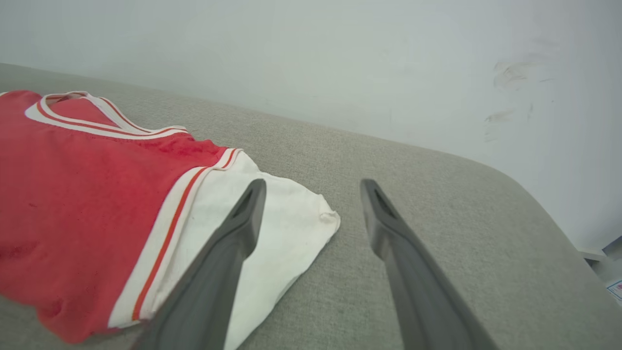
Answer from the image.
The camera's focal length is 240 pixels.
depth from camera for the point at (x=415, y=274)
Around 6.6 cm.
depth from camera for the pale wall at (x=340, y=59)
Around 45.9 cm.
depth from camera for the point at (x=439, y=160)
Around 33.6 cm.
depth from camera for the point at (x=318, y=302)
Around 15.1 cm.
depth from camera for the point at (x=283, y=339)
Around 13.2 cm.
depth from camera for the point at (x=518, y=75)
Around 42.1 cm.
